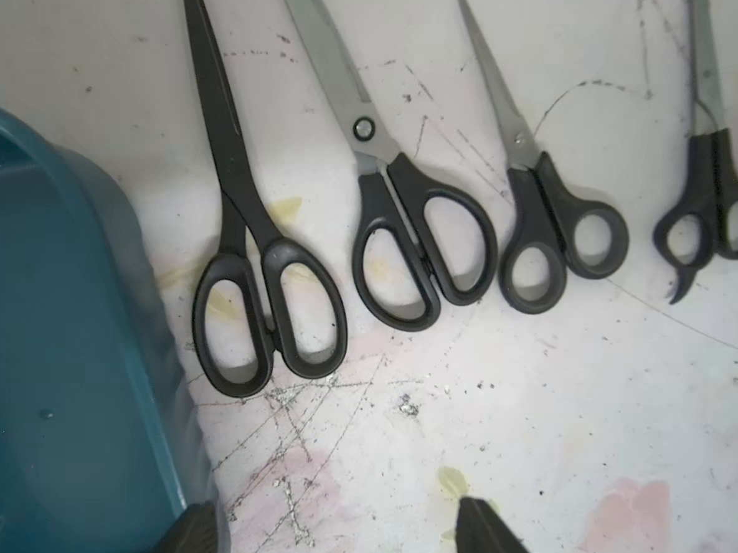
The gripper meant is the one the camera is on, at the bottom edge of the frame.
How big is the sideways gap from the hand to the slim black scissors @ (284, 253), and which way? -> It comes to 1.0 inches to the left.
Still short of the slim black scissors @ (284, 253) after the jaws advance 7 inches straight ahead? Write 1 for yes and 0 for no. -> 0
